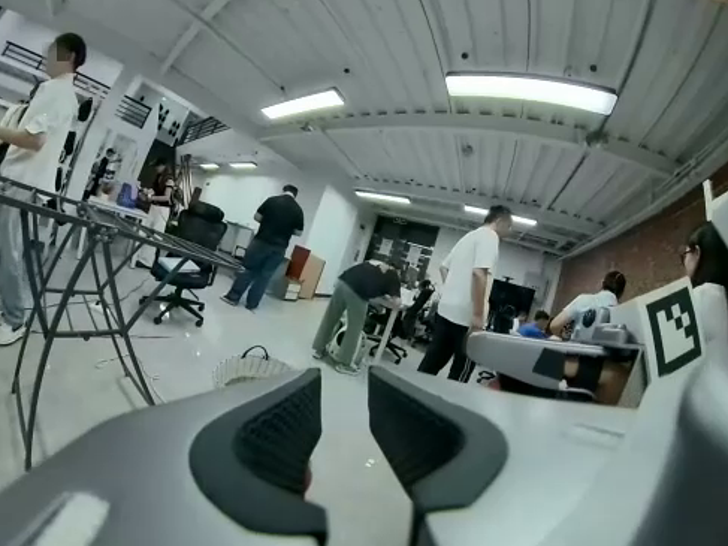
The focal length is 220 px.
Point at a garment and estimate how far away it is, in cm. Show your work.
Pixel: (344, 301)
Endpoints: (325, 315), (363, 329)
Size in pixels = sqrt((363 - 325)**2 + (329 - 315)**2) = 40 px
Real size ~ 36.9 cm
Depth = focal length * real size / size in pixels = 220 * 36.9 / 40 = 202.9 cm
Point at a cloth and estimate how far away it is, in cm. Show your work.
Pixel: (281, 214)
Endpoints: (277, 246), (282, 194)
Size in pixels = sqrt((282 - 277)**2 + (246 - 194)**2) = 52 px
Real size ~ 67.4 cm
Depth = focal length * real size / size in pixels = 220 * 67.4 / 52 = 285.2 cm
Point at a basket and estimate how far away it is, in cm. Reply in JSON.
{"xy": [241, 368], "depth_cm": 101.1}
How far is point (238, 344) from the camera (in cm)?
186.2
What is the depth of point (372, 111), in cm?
252.5
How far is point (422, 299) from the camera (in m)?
2.729
